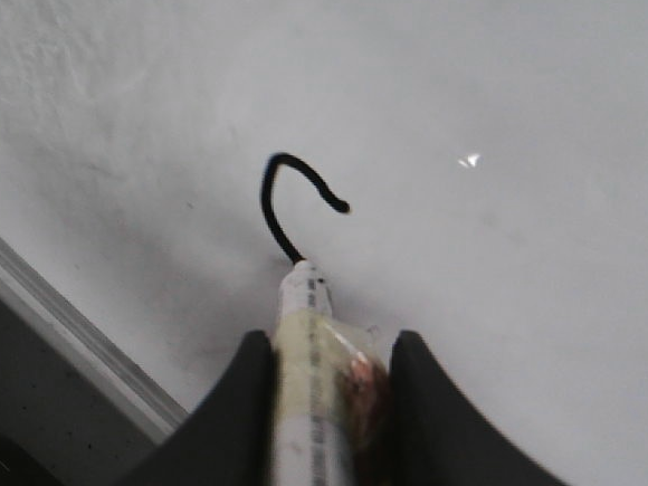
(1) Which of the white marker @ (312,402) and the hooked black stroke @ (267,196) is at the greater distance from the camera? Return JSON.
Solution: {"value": "hooked black stroke"}
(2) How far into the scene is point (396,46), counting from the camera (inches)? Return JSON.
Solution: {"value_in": 6.2}
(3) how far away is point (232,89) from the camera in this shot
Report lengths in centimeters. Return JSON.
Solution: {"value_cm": 17.6}
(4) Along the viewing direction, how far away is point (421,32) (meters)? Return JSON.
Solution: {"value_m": 0.154}
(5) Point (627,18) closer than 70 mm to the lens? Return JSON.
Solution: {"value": false}
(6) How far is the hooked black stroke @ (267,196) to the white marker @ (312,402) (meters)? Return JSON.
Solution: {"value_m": 0.099}
